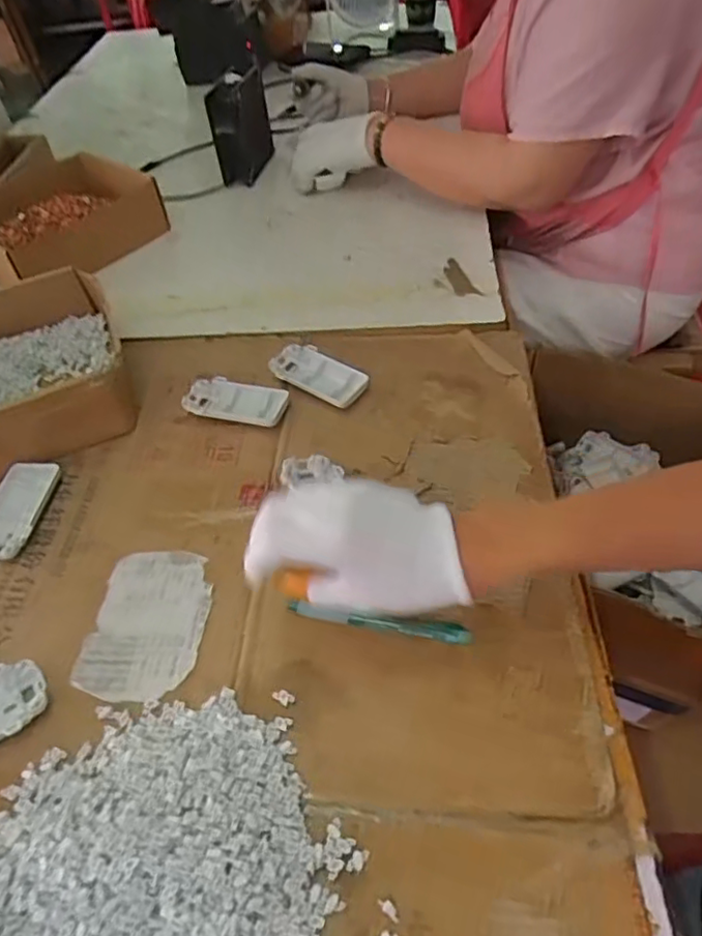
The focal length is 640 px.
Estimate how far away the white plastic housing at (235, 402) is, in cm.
60.5
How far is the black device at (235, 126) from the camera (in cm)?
89.7
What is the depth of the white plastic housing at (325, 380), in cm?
62.1
